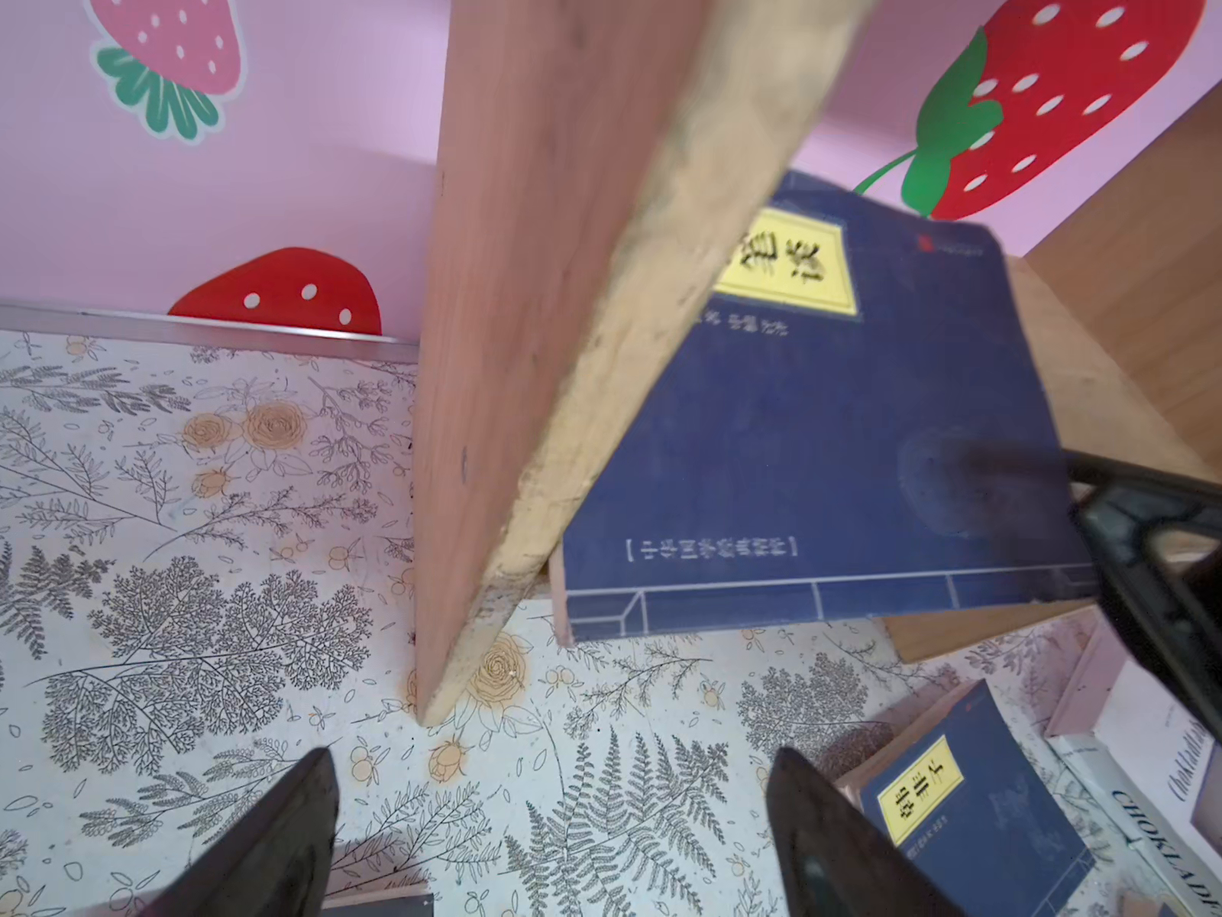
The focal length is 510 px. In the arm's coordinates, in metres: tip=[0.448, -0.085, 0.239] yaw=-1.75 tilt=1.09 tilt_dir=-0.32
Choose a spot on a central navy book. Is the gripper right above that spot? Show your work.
Central navy book: at (835, 472)
Going straight down, the gripper lands at: (443, 836)
Gap right in the image ≈ 0.080 m
Gap up in the image ≈ 0.070 m
Image right, in the arm's axes = (cos(yaw), sin(yaw)) = (cos(-1.75), sin(-1.75)) = (-0.178, -0.984)
Image up, in the arm's axes = (-sin(yaw), cos(yaw)) = (0.984, -0.178)
Move = gap right × image right + gap up × image up = 0.080 × (-0.178, -0.984) + 0.070 × (0.984, -0.178) = (0.055, -0.091) m
Goal = tip + move = (0.448, -0.085) + (0.055, -0.091) = (0.503, -0.176) m
Distance to move = √(0.055² + (-0.091)²) = 0.106 m
Lined up (within 0.02 m)? 0.106 ≥ 0.02, so no
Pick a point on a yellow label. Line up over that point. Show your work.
Yellow label: at (789, 265)
Going straight down, the gripper lands at: (443, 836)
Gap right in the image ≈ 0.072 m
Gap up in the image ≈ 0.132 m
Image right, in the arm's axes = (cos(yaw), sin(yaw)) = (cos(-1.75), sin(-1.75)) = (-0.178, -0.984)
Image up, in the arm's axes = (-sin(yaw), cos(yaw)) = (0.984, -0.178)
Move = gap right × image right + gap up × image up = 0.072 × (-0.178, -0.984) + 0.132 × (0.984, -0.178) = (0.117, -0.094) m
Goal = tip + move = (0.448, -0.085) + (0.117, -0.094) = (0.565, -0.179) m
Distance to move = √(0.117² + (-0.094)²) = 0.150 m
Lined up before moving (within 0.02 m)? 0.150 ≥ 0.02, so no
